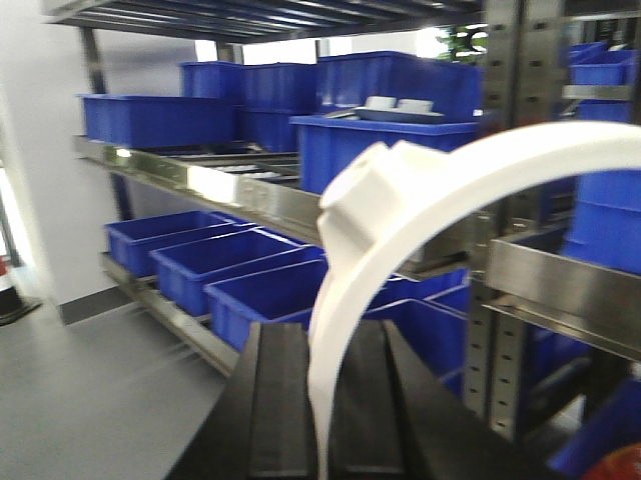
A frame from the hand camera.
Prompt: Is the white curved PVC pipe at pixel (481, 166) nearer to the camera than the blue bin at pixel (260, 296), or the other way round?
Response: The white curved PVC pipe

Prompt: Is the thicker fitting at pixel (371, 200) nearer to the camera than the surface at (105, 374), or the other way round?
Response: The thicker fitting at pixel (371, 200)

Prompt: Is the surface at (15, 296) nearer to the camera than the surface at (255, 269), or the other way round?
Response: The surface at (255, 269)

Prompt: Is the surface at (484, 400) nearer to the camera than the surface at (351, 383), or the other way round?
Response: The surface at (351, 383)

